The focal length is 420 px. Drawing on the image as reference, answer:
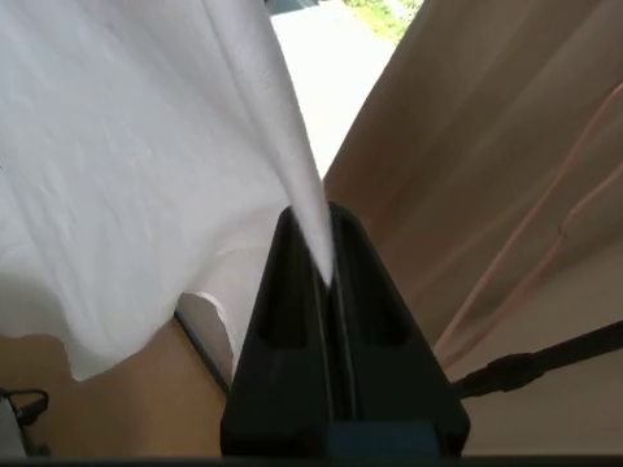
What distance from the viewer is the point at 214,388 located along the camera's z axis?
113.5cm

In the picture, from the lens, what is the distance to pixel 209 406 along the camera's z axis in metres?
1.109

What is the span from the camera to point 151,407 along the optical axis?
1.058m

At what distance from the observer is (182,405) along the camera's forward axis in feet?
3.568

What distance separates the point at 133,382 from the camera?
3.520 ft

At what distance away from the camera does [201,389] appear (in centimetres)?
112.3

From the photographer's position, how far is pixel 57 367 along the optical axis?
1.028m

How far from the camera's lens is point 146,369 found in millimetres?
1100
